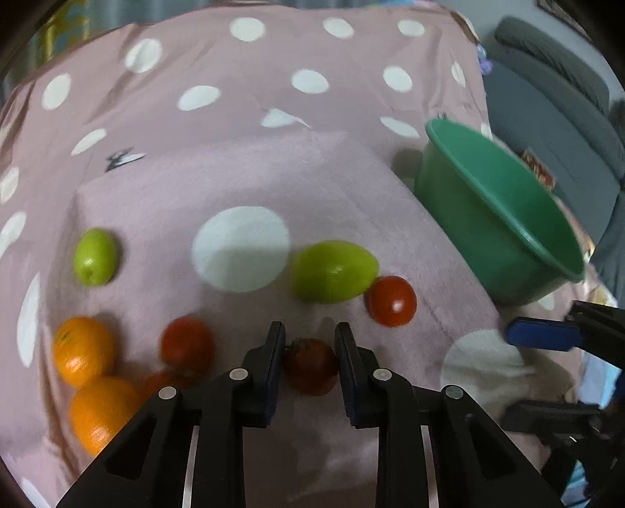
**Question:** So how much further back is the pink polka-dot cloth at [234, 156] than the spot at pixel [350, 450], then? Measure in cm. No need to be exact. Leave out the unit.
**Answer:** 8

**Question:** Give me the depth of the small red tomato at [311, 366]. Measure in cm. No need to be exact. Leave out the unit.
**Answer:** 10

**Question:** Give me the range from the camera to the spot at pixel [199, 232]. Measure in cm. No need to be exact. Leave out the unit.
**Answer:** 16

**Question:** Check: the green bowl at [496, 219] nearer than 25 centimeters to camera? (Y/N)
**Answer:** Y

**Question:** Distance, the small red tomato at [311, 366] to the green bowl at [496, 219]? Measure in cm. No need to be exact. Leave out the unit.
**Answer:** 13

**Question:** Does the green mango at [334, 272] sit beyond the 30 centimeters mark from the camera? (Y/N)
**Answer:** N

**Question:** How far from the camera would you say the spot at pixel [329, 176] is? Measure in cm. No need to be exact. Leave out the unit.
**Answer:** 19

**Question:** Ranking the spot at pixel [418, 351] and the spot at pixel [264, 151] by distance from the camera, which comes out farther?
**Answer:** spot at pixel [264, 151]

